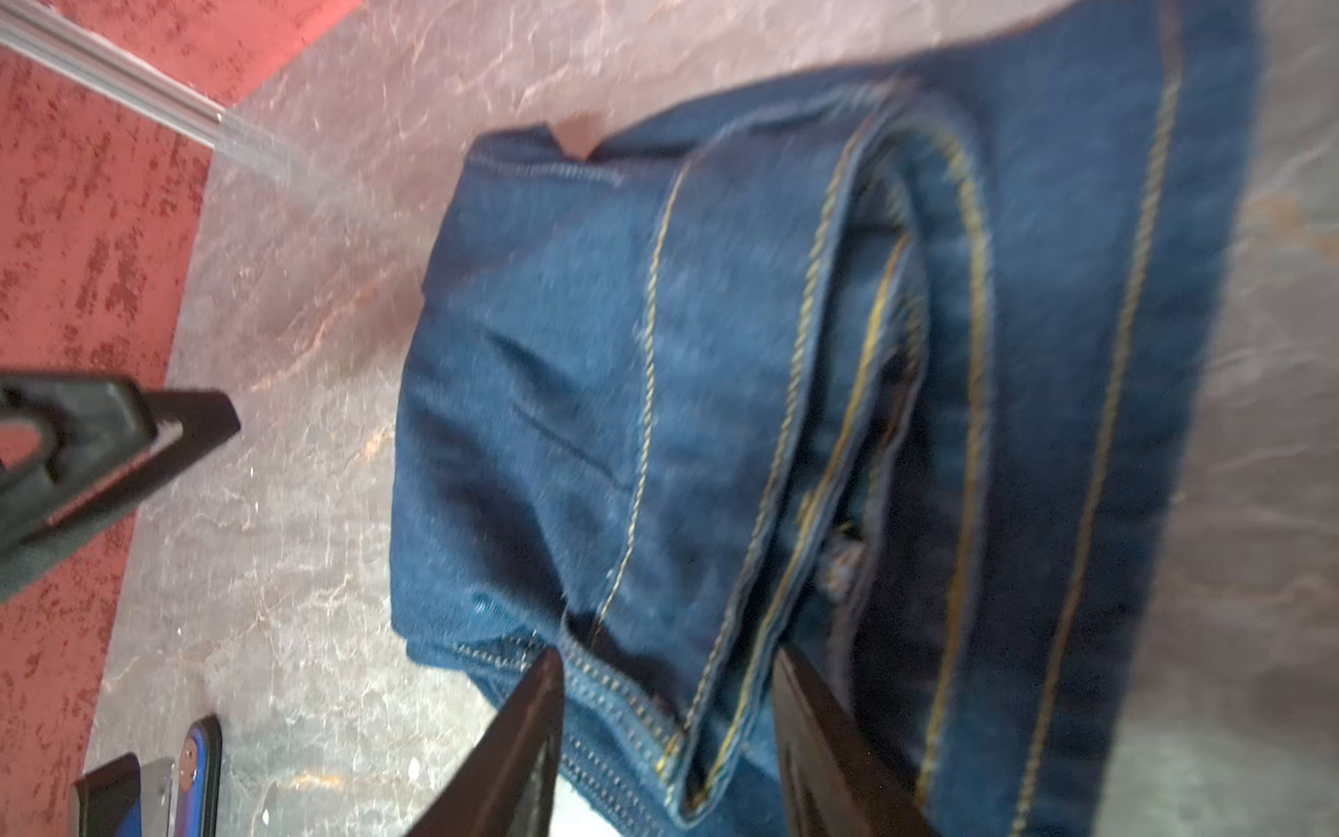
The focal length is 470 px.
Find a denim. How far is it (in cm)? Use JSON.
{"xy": [802, 367], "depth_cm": 10.1}
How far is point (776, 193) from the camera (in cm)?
9.0
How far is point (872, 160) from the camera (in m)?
0.095
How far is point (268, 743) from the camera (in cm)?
29.1
